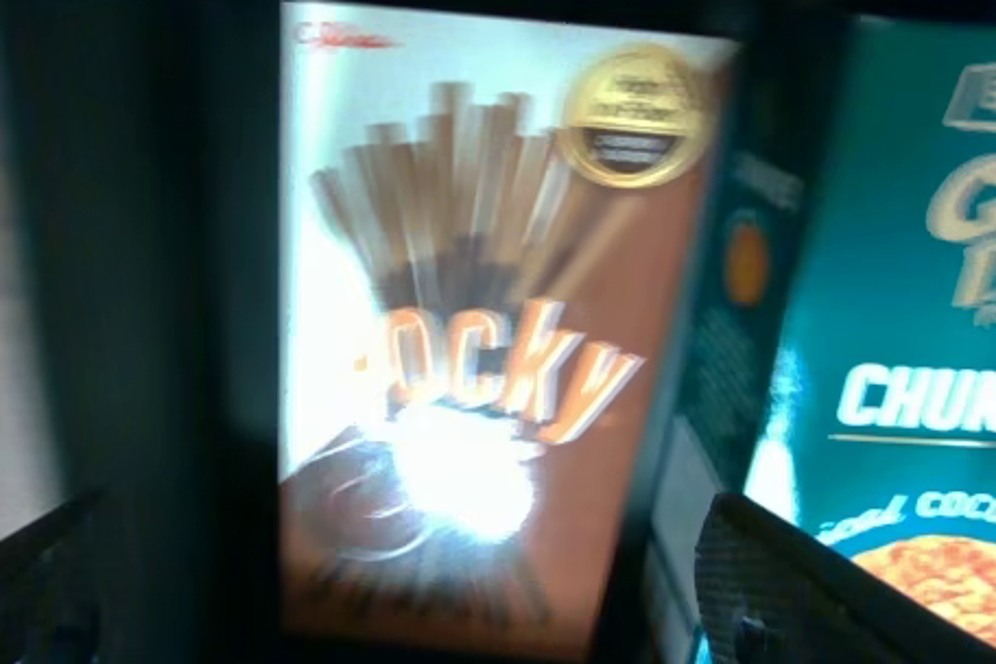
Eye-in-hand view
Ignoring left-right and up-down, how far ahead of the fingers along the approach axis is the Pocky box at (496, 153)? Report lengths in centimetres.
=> about 5.5 centimetres
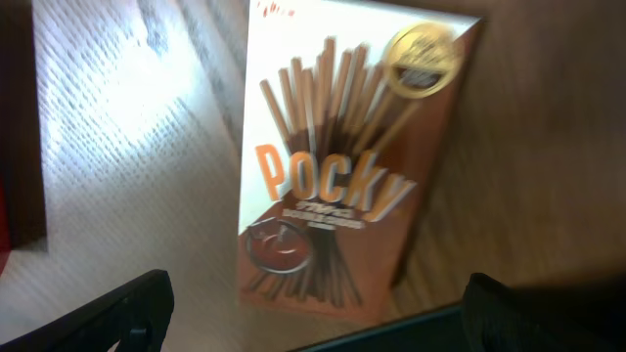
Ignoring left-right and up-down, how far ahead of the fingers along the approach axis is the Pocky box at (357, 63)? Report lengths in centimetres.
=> about 4.8 centimetres
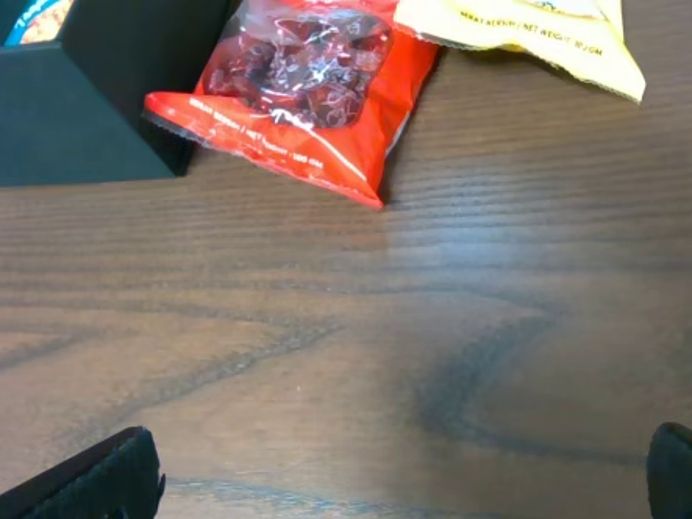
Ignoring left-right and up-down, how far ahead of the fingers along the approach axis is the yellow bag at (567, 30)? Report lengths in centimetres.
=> about 16.2 centimetres
